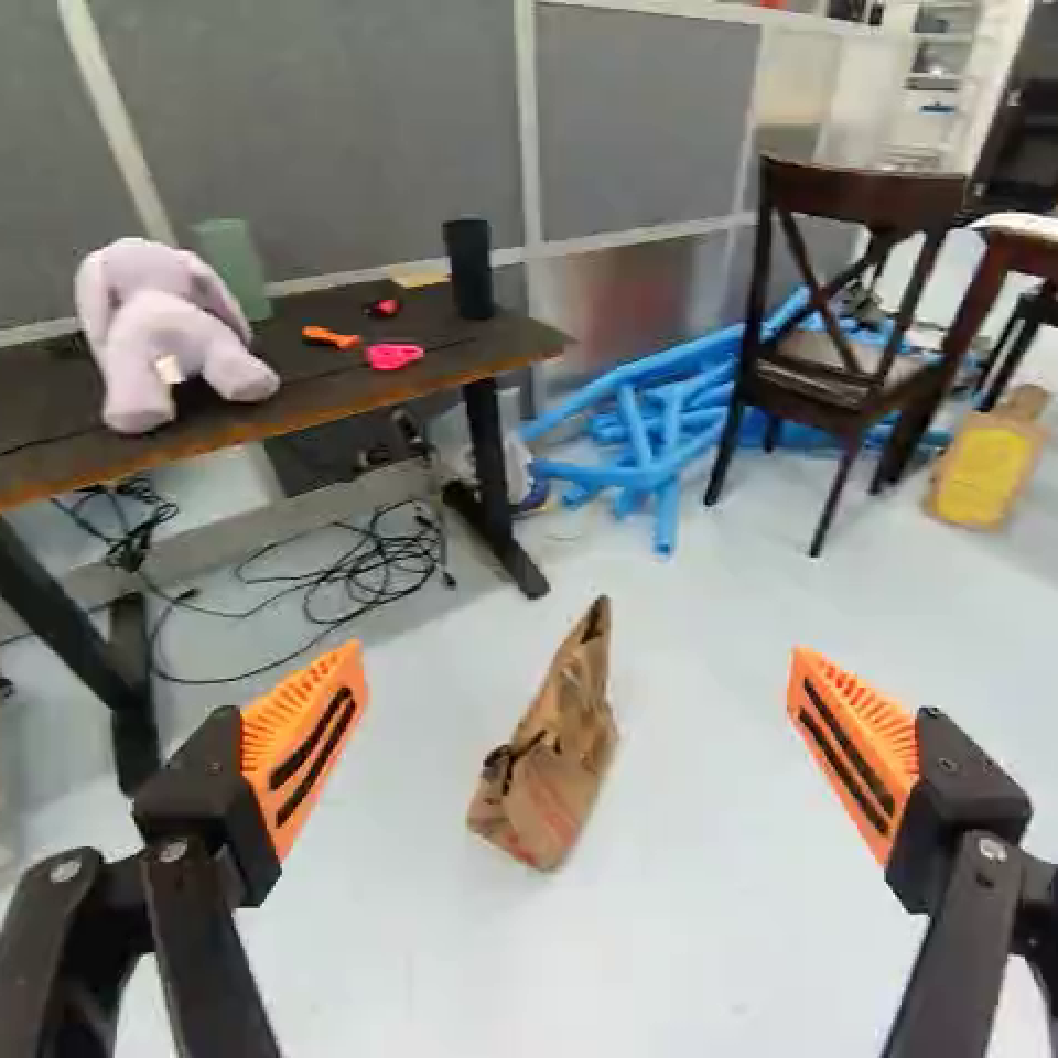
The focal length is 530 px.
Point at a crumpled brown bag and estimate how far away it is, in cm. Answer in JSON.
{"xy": [552, 761], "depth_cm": 79.6}
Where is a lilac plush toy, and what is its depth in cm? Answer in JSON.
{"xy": [162, 340], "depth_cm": 71.2}
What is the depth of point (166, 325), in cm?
71.7
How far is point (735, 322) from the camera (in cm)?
212.7
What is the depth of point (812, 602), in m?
1.36
